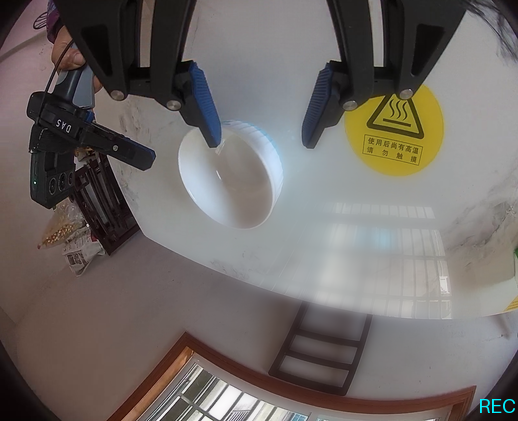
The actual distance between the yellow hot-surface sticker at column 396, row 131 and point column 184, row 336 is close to 1172 millimeters.
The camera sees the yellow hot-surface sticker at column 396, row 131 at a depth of 141 millimeters.
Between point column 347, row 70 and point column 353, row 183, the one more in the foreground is point column 347, row 70.
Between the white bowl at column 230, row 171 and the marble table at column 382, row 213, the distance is 189 millimeters.
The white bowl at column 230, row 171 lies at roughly 253 millimeters from the camera.
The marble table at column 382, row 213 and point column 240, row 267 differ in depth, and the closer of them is the marble table at column 382, row 213.
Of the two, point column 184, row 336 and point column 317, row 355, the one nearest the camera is point column 317, row 355.
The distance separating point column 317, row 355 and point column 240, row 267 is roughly 639 millimeters.
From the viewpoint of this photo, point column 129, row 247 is 1677 millimeters away.
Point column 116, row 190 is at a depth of 1847 millimeters.
